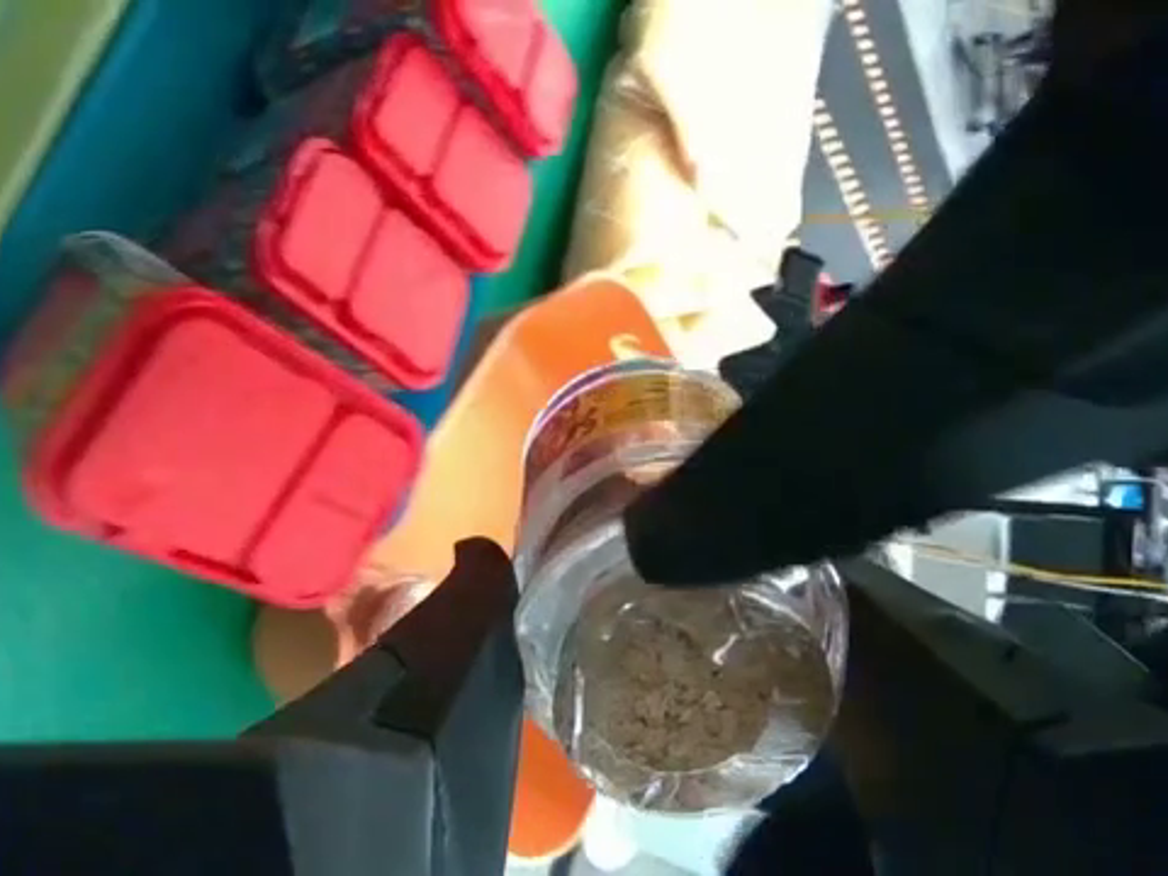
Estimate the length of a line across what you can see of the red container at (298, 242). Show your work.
True size: about 7.5 cm
Edges: (222, 186), (458, 327)
Apparent size = sqrt((458 - 222)^2 + (327 - 186)^2) = 275 px
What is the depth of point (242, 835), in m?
0.04
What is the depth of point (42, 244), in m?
0.22
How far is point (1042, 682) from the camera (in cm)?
6.7
